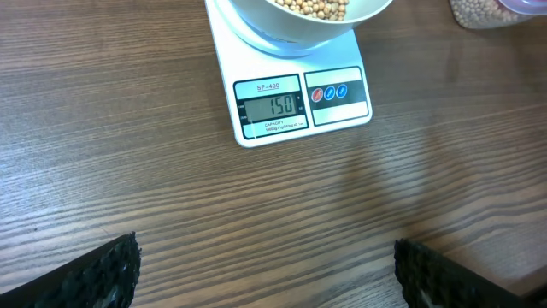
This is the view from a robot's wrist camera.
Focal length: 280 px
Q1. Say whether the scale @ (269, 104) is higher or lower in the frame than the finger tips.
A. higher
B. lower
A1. A

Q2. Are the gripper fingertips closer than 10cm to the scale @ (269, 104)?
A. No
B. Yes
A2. A

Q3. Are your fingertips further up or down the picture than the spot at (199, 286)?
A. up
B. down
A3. A

